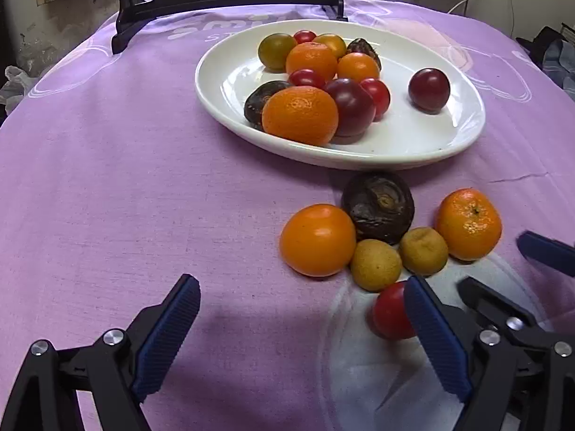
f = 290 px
(1) As seen in the photo, which lies farther from the camera: the orange tomato @ column 317, row 241 or the white plate? Reply in plain English.
Solution: The white plate, I'd say.
(2) Any idea how wide the orange tomato @ column 317, row 241 is? Reply in plain English.
Solution: Close to 0.034 metres.
(3) I want the one farther from the camera, the dark wrinkled fruit @ column 377, row 201 or the small red tomato @ column 377, row 88. Reply in plain English.
Solution: That's the small red tomato.
